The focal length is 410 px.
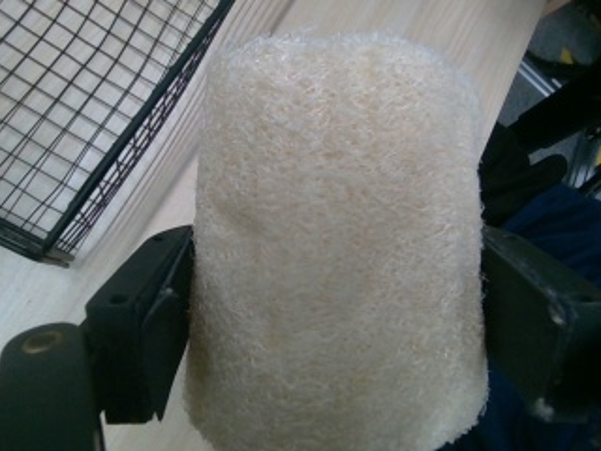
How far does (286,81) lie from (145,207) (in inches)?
6.94

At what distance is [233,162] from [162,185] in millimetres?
170

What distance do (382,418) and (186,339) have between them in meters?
0.04

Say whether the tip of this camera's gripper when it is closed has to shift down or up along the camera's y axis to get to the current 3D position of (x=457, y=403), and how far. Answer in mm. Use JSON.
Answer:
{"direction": "down", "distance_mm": 28}

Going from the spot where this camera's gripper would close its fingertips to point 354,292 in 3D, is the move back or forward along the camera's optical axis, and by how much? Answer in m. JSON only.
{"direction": "back", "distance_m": 0.039}

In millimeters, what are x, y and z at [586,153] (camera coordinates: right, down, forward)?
(1076, -272, 1547)

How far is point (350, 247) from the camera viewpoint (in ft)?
0.24

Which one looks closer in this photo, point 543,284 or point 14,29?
point 543,284

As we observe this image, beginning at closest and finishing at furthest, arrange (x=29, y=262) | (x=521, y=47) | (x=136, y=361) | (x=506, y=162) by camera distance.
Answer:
(x=136, y=361) → (x=29, y=262) → (x=521, y=47) → (x=506, y=162)

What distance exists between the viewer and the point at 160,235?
0.297 ft

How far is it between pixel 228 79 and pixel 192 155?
17.2cm

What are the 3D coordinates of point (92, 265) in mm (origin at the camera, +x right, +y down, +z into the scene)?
(-111, 22, 213)

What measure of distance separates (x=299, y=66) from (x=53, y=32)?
21.5 cm

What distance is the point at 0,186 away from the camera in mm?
200

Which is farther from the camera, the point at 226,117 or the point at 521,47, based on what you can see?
the point at 521,47

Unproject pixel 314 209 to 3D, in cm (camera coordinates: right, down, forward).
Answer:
(0.2, -0.3, 7.3)

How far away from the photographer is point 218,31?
258 millimetres

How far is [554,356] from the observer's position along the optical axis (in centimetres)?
6.7

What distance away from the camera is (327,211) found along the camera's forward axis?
0.07 m

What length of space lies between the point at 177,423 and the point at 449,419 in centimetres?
18.5

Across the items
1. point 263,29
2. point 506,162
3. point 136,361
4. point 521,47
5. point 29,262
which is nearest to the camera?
point 136,361

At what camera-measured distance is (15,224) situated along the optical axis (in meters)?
0.20

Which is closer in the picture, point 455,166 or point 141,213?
point 455,166

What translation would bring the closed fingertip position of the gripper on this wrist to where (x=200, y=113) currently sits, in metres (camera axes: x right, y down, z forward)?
(-0.069, -0.075, 0.134)

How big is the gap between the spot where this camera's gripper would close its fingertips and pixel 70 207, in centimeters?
9.2

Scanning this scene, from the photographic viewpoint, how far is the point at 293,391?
74 millimetres

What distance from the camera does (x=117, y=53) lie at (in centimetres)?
23.2
